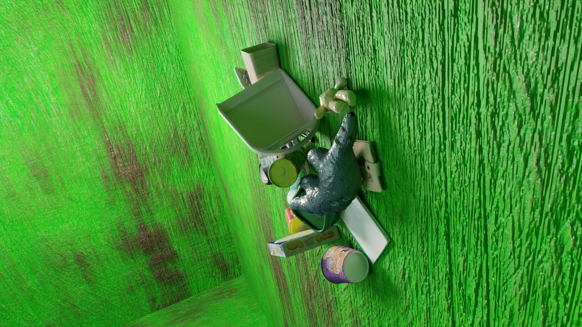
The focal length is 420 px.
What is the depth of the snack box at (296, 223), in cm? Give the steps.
Edges: (287, 207), (295, 233)
Physical size ≈ 9.2 cm
Apparent size = sqrt((295 - 287)^2 + (233 - 207)^2) = 27 px
Distance = focal length * physical size / apparent size = 420 * 9.2 / 27 = 143.1 cm
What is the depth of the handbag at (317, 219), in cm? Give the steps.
Edges: (293, 195), (335, 223)
Physical size ≈ 13.3 cm
Apparent size = sqrt((335 - 293)^2 + (223 - 195)^2) = 50 px
Distance = focal length * physical size / apparent size = 420 * 13.3 / 50 = 111.7 cm
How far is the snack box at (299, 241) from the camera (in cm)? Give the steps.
Edges: (270, 252), (338, 229)
Physical size ≈ 22.1 cm
Apparent size = sqrt((338 - 270)^2 + (252 - 229)^2) = 72 px
Distance = focal length * physical size / apparent size = 420 * 22.1 / 72 = 128.9 cm
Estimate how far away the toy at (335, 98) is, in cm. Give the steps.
Edges: (317, 119), (349, 89)
Physical size ≈ 9.2 cm
Apparent size = sqrt((349 - 317)^2 + (119 - 89)^2) = 44 px
Distance = focal length * physical size / apparent size = 420 * 9.2 / 44 = 87.8 cm
